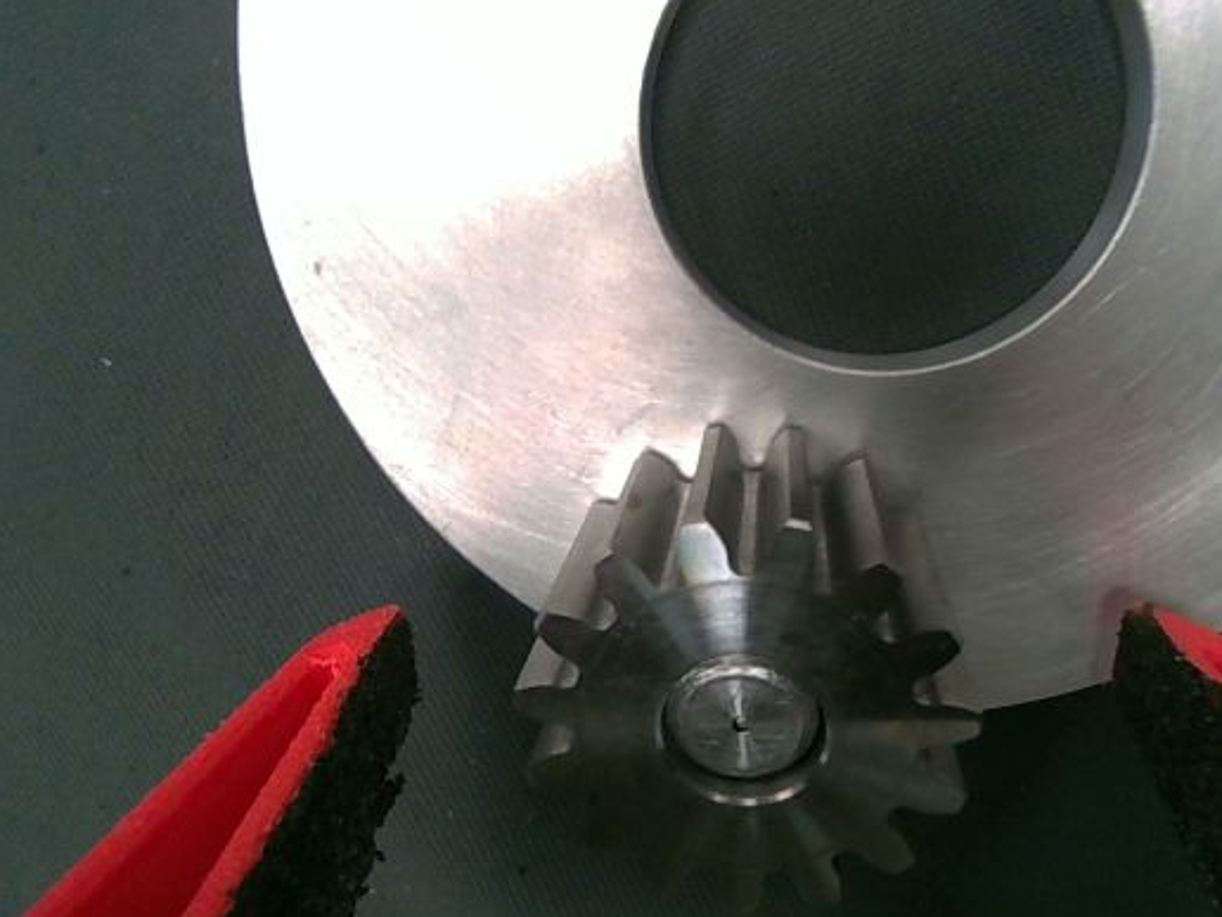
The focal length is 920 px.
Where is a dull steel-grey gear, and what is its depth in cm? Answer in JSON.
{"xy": [730, 685], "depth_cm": 8.5}
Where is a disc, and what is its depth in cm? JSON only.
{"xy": [1187, 425], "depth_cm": 9.8}
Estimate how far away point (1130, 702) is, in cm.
9.8
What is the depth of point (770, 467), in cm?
9.7
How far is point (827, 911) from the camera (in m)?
0.128
